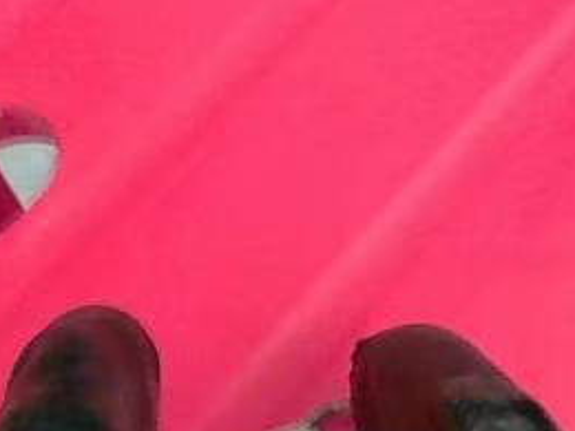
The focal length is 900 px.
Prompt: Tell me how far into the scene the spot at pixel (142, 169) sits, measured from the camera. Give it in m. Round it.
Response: 0.17 metres

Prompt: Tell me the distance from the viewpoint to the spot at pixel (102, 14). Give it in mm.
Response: 189 millimetres

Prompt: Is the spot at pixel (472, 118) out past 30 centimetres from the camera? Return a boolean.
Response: False

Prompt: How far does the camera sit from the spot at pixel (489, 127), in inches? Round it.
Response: 6 inches

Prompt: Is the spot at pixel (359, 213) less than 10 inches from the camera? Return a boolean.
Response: True

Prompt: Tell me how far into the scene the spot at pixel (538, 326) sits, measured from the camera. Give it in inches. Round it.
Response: 5 inches

